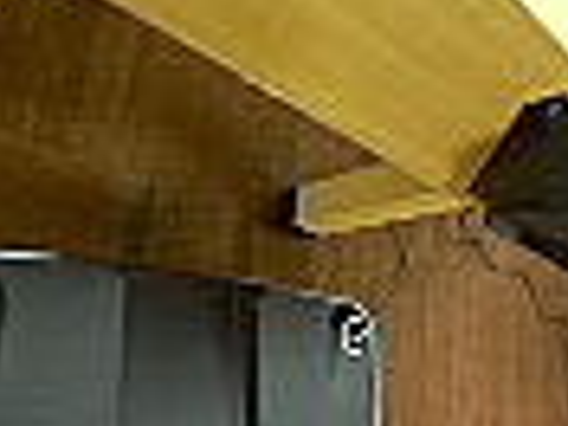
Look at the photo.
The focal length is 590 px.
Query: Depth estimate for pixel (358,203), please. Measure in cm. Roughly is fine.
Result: 101 cm
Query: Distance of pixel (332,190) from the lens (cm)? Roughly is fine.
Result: 108 cm
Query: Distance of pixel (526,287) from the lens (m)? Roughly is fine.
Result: 1.72 m
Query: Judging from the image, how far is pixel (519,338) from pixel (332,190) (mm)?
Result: 934 mm
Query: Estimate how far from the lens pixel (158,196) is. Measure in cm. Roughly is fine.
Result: 101 cm
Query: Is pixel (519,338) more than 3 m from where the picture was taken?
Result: no
